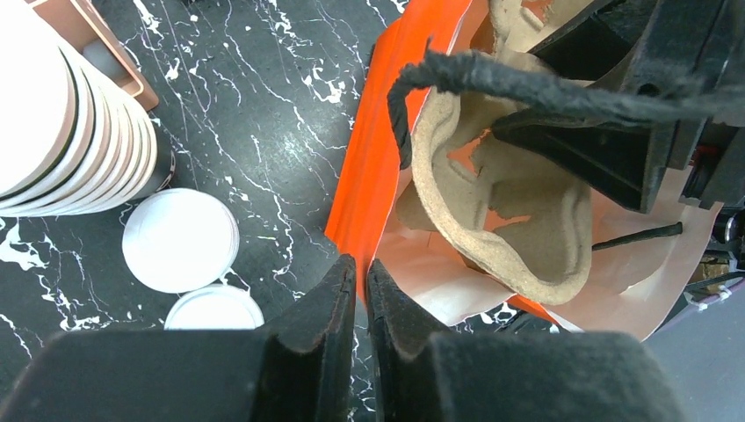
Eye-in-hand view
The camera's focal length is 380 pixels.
The TCP must translate sideways to align with the white round lid at column 215, row 308, by 13.7 cm to the left.
